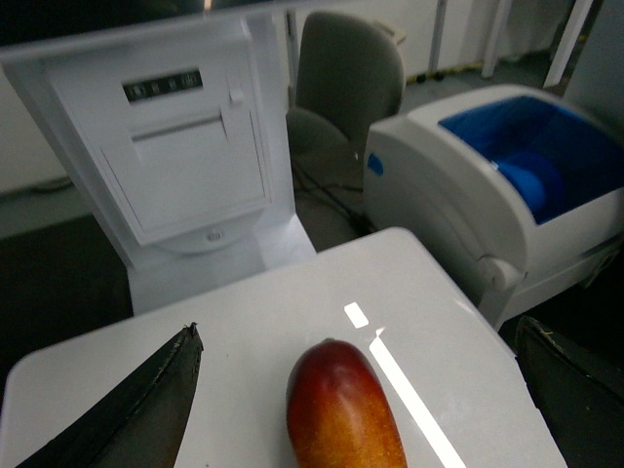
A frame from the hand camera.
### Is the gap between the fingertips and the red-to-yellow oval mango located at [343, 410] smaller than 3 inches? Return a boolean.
false

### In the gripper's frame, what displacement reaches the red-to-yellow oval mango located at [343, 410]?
right by 0.1 inches, then down by 4.4 inches, then forward by 2.3 inches

